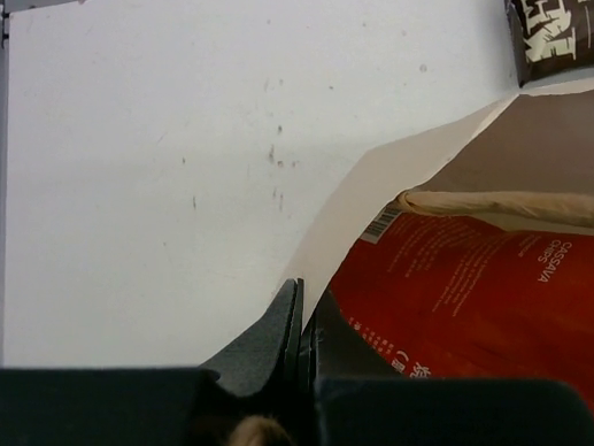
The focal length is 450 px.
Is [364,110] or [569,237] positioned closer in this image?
[569,237]

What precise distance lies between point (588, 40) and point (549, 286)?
0.292 meters

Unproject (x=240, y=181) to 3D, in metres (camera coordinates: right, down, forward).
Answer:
(-0.058, -0.043, 0.472)

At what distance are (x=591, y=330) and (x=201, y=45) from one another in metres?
0.470

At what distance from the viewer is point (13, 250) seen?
497 mm

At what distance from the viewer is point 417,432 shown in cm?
3.3

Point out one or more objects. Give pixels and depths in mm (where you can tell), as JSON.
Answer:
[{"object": "twisted paper handle", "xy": [529, 206]}, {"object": "table", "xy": [160, 130], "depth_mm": 500}]

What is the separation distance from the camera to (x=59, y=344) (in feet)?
1.522

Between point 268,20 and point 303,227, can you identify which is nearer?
point 303,227

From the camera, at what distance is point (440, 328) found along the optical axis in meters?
0.260

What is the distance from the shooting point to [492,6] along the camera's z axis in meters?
0.469

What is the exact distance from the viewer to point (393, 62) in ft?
1.554

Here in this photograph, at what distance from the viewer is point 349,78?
47.7cm

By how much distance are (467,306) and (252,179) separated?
0.276 m

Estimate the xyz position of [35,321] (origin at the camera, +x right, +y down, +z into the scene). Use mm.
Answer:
(-269, 102, 474)

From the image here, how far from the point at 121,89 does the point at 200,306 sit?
0.263 metres

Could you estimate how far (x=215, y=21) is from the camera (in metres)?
0.520

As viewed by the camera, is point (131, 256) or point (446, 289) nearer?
point (446, 289)
